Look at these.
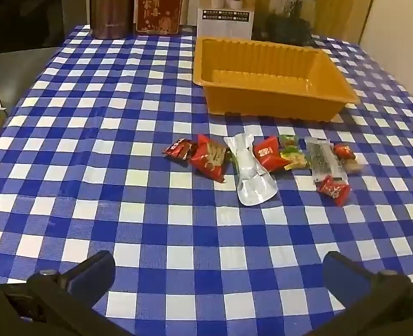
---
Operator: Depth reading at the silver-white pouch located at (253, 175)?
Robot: It's 388 mm away.
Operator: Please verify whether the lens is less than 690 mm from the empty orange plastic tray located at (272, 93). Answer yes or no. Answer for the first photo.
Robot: yes
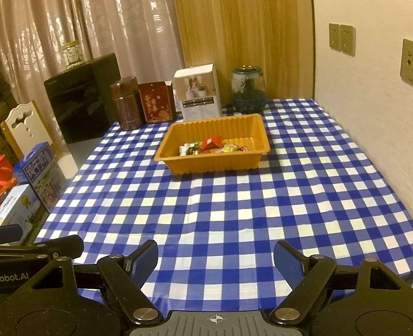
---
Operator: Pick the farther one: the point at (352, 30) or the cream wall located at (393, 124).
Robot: The point at (352, 30).
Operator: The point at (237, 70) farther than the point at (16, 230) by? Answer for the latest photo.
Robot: I'd say 592 mm.
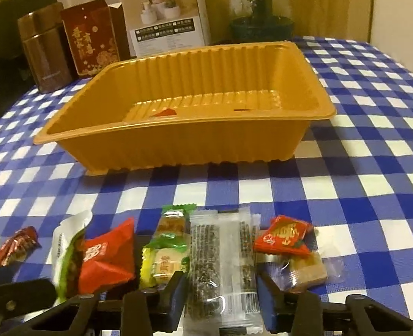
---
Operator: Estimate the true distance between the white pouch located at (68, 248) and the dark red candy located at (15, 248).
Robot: About 77 mm, straight-line.
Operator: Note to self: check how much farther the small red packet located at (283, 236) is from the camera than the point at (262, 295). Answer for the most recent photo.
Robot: That's about 59 mm.
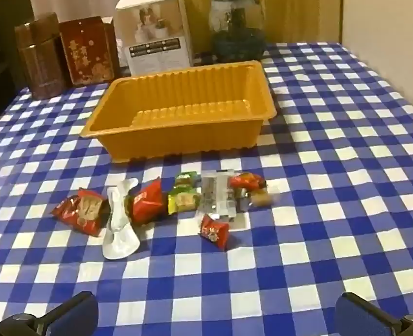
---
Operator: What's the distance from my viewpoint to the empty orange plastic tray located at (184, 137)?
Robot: Roughly 507 mm.
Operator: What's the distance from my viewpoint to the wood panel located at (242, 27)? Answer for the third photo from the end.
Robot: Close to 784 mm.
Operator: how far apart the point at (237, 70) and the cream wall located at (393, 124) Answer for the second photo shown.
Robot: Close to 547 mm.
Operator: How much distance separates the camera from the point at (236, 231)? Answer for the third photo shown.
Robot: I'd estimate 155 mm.
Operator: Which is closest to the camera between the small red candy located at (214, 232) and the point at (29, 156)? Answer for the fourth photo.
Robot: Looks like the small red candy located at (214, 232).
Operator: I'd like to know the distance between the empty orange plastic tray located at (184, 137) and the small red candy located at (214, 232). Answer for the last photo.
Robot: ~178 mm
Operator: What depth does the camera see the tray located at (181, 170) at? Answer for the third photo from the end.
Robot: About 601 mm.
